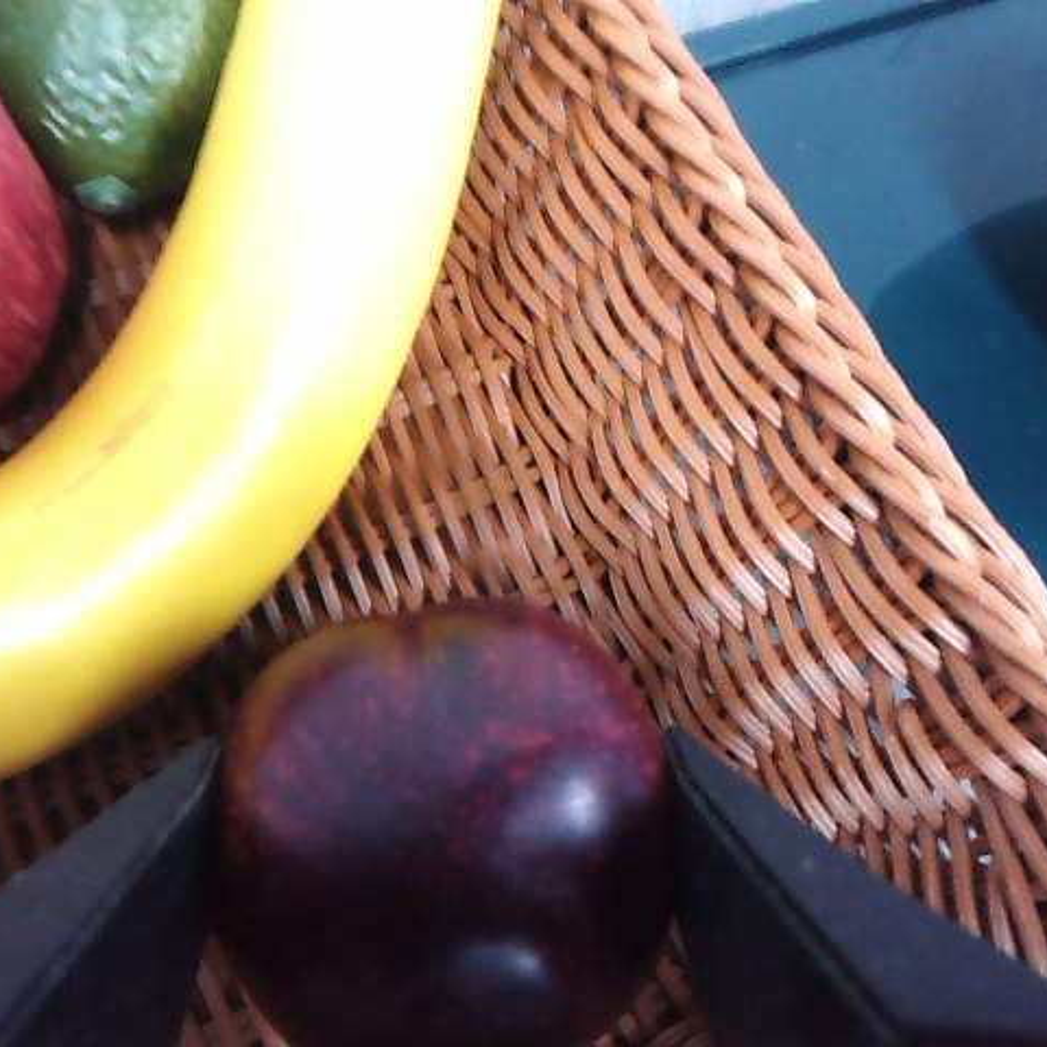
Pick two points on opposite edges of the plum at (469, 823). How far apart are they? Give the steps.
Physical size ≈ 4.7 cm
Opposite edges: (221, 823), (670, 823)
Apparent size = 670 - 221 = 449 px
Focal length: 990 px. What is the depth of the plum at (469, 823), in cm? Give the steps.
Distance from the camera = focal length * physical size / apparent size = 990 * 4.7 / 449 = 10.4 cm
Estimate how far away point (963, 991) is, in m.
0.07
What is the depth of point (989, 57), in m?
0.24
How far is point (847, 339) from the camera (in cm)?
14.4
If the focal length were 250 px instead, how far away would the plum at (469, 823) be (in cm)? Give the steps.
Distance from the camera = focal length * physical size / apparent size = 250 * 4.7 / 449 = 2.6 cm
